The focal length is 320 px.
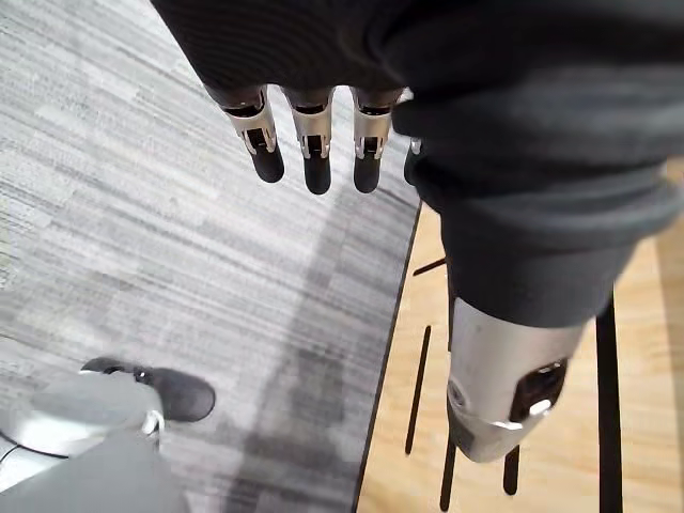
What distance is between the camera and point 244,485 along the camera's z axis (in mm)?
523

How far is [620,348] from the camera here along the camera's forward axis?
30.4 centimetres

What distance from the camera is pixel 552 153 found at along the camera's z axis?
0.155ft

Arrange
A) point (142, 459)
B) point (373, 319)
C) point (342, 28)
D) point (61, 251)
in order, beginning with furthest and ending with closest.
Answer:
point (373, 319) → point (61, 251) → point (142, 459) → point (342, 28)

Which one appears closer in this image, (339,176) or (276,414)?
(276,414)

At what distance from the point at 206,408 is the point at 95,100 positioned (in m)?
0.589

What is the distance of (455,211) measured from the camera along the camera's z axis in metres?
0.062

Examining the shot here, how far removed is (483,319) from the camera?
0.237ft

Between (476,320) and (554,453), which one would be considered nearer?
(476,320)

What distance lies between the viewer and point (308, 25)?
0.067 meters

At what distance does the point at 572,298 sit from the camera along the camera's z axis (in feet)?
0.204

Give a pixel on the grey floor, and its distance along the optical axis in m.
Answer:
[129,214], 0.565 m

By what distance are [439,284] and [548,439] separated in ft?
0.907

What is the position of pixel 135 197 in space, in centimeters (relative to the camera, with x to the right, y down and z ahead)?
(-38.3, -12.3, 57.6)

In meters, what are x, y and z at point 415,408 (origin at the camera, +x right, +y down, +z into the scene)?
(0.099, 0.220, 0.500)

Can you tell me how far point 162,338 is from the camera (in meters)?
0.534

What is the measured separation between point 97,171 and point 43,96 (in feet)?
0.541

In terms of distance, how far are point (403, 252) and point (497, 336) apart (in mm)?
703
